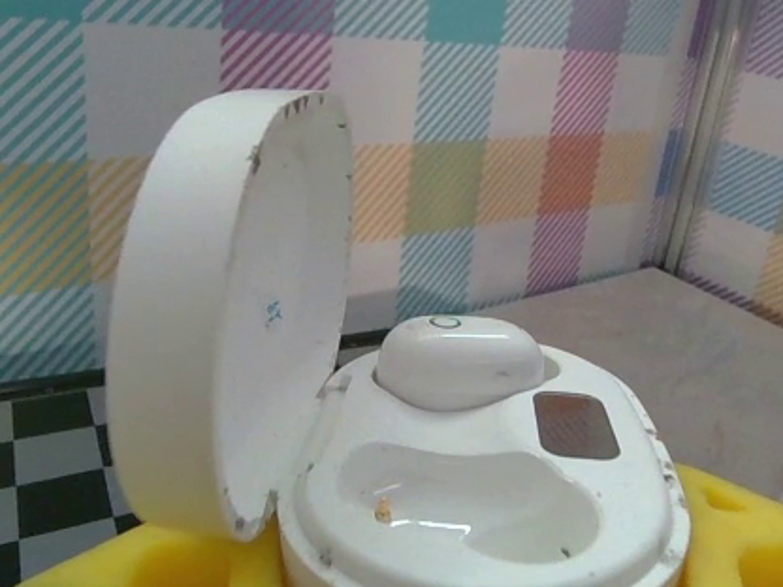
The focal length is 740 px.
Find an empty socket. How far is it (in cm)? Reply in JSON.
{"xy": [452, 507], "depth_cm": 6.6}
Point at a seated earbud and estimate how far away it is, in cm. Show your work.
Position in the image: (452, 356)
Endpoints: (377, 364), (543, 364)
Size in pixels = 543 - 377 = 166 px
True size ~ 2.0 cm
Distance = focal length * true size / size in pixels = 740 * 2.0 / 166 = 8.9 cm
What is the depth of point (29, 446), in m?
0.397
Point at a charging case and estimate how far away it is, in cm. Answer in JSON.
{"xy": [631, 507], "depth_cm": 6.5}
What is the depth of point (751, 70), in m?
0.882
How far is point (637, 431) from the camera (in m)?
0.080
